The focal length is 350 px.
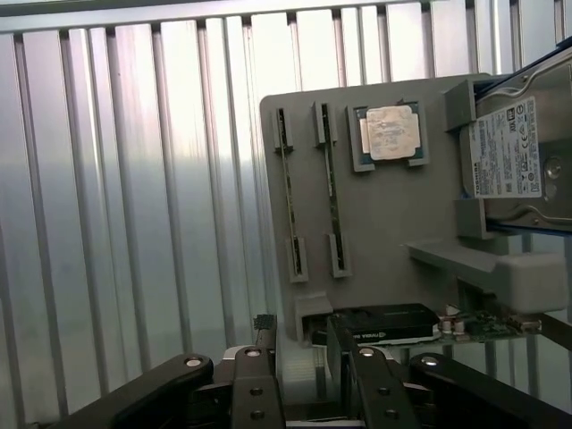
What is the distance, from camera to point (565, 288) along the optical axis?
17.5 cm

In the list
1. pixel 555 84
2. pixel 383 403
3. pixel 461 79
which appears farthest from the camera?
pixel 461 79

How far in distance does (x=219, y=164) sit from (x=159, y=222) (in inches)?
2.91

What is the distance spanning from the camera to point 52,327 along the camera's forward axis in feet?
1.037

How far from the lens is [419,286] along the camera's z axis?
31.1 centimetres

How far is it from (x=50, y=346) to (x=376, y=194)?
1.064 feet

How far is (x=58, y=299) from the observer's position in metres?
0.315

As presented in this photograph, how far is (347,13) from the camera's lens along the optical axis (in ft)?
1.017

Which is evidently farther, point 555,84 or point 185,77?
point 185,77

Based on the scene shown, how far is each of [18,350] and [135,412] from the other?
0.326m

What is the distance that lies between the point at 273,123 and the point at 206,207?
9.5cm

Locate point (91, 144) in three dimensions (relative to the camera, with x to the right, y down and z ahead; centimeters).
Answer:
(-17.2, -6.6, 31.0)

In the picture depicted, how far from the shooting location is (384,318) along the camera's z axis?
257mm

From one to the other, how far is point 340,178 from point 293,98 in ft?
0.261

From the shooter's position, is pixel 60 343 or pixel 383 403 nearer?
pixel 383 403

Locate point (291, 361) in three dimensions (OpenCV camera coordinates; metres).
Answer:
(0.006, 0.130, 0.320)

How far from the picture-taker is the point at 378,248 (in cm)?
30.9

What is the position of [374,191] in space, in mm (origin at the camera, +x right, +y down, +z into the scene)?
(78, -24, 307)

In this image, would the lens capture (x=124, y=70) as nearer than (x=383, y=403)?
No

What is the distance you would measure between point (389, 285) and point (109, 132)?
28.2 centimetres

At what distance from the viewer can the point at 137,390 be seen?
0.085 metres

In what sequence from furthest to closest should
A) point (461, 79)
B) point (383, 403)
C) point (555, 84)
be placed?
point (461, 79)
point (555, 84)
point (383, 403)

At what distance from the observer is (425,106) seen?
30.5cm
